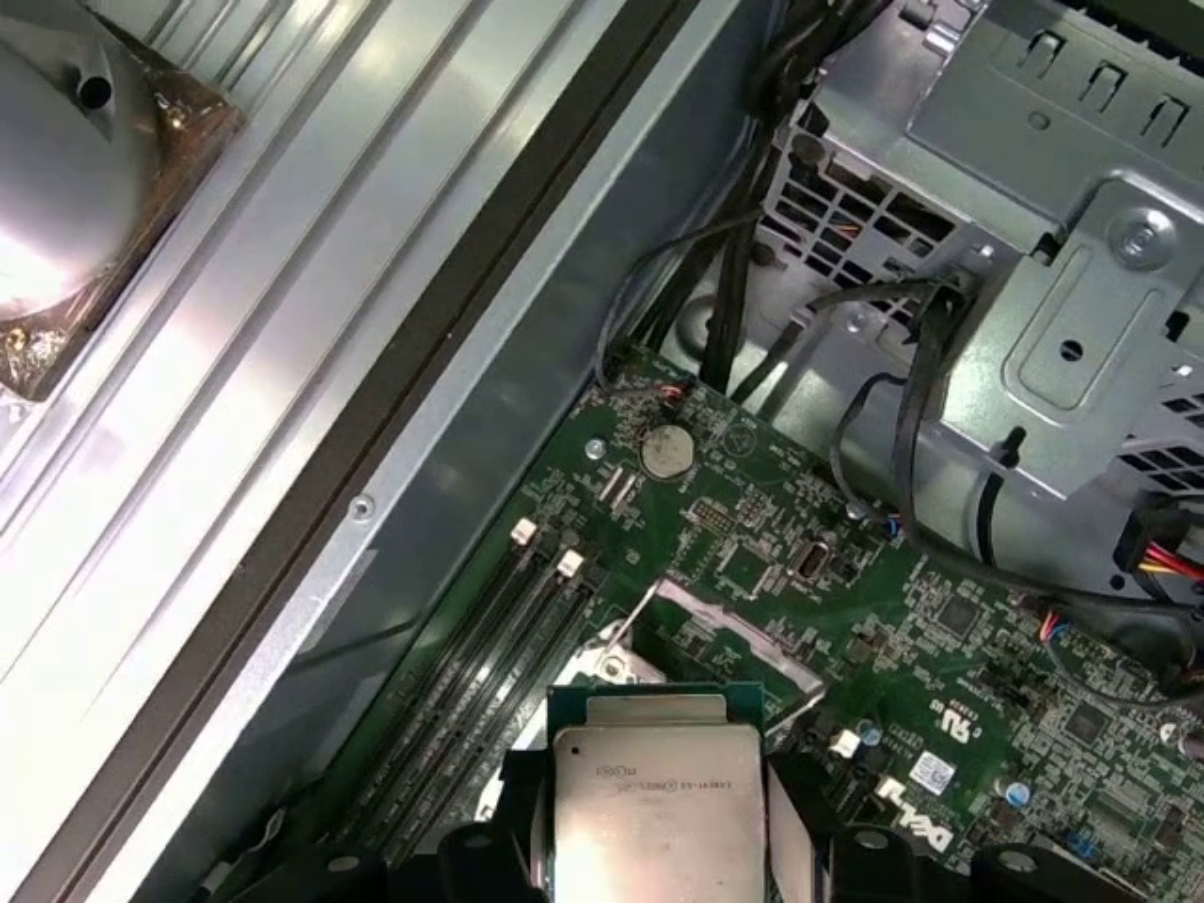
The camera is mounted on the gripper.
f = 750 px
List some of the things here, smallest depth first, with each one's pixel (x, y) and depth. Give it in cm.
1. metal drive bracket: [1069, 350]; 19.9 cm
2. gray metal part: [1045, 104]; 20.5 cm
3. black cable: [939, 316]; 21.7 cm
4. black cable: [1146, 582]; 25.4 cm
5. green motherboard: [928, 702]; 27.1 cm
6. black cable: [617, 309]; 27.2 cm
7. black cable: [992, 490]; 27.9 cm
8. gray metal part: [76, 183]; 29.6 cm
9. black cable: [725, 330]; 29.8 cm
10. gray metal part: [343, 192]; 33.1 cm

